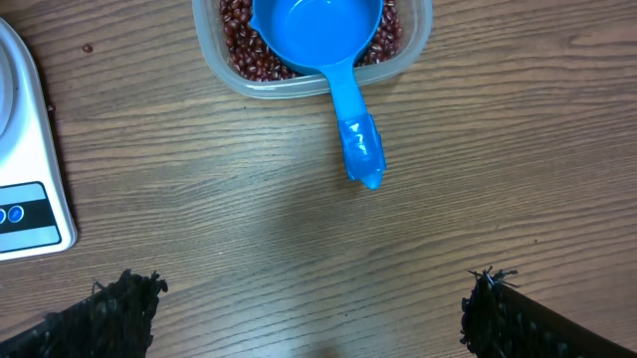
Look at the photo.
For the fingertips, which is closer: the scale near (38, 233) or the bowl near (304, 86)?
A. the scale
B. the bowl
B
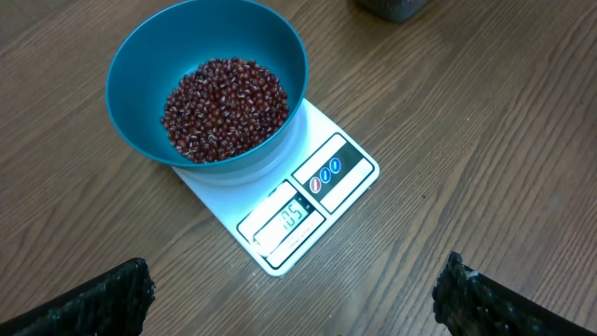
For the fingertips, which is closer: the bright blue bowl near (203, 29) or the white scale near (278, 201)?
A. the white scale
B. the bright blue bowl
A
